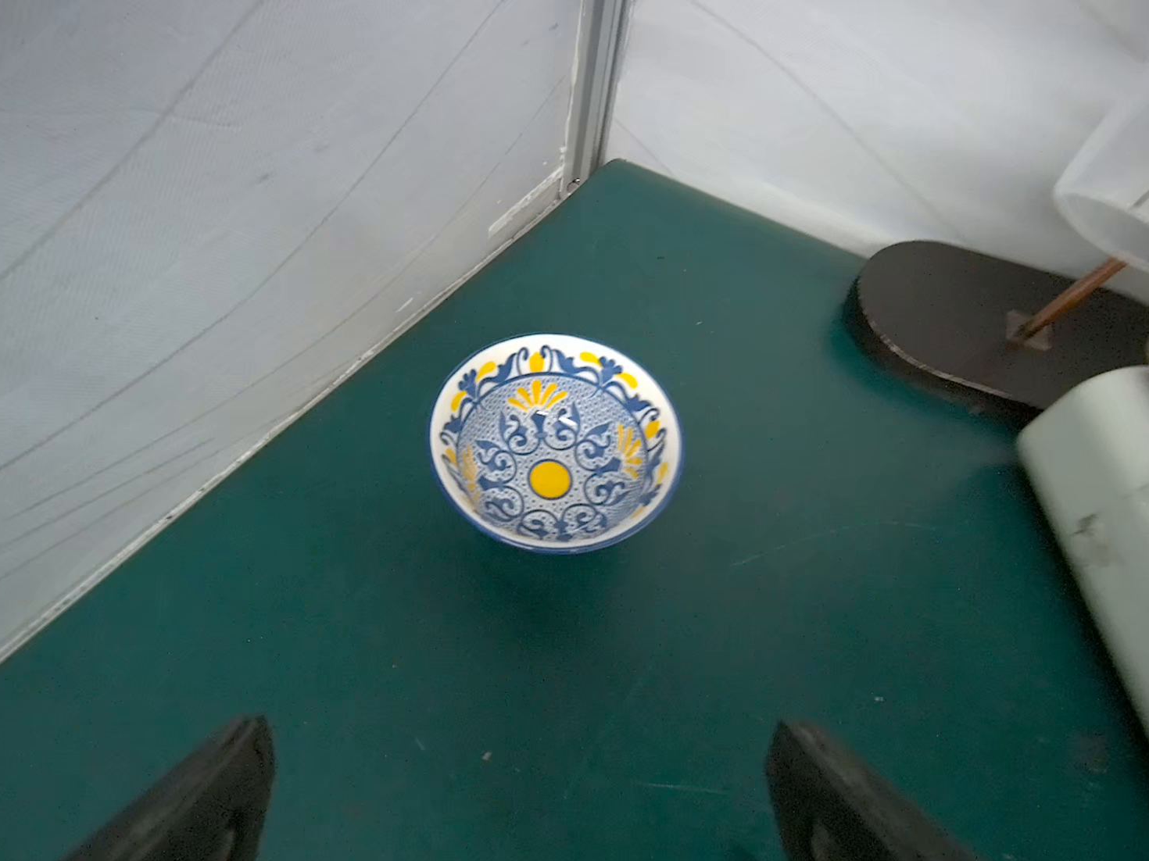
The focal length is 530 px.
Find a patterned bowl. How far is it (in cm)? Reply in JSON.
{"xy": [555, 441], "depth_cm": 29.8}
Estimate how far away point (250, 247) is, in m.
0.28
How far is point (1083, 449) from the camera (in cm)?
26.9
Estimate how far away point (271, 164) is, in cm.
27.2
